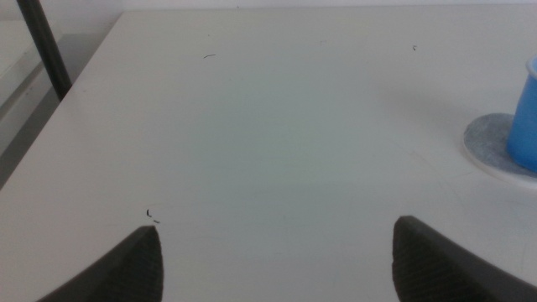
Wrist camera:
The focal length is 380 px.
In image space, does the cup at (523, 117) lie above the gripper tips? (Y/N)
Y
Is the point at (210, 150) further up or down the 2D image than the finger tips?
up
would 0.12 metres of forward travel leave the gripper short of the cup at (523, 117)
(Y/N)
Y
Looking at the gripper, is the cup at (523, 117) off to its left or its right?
right
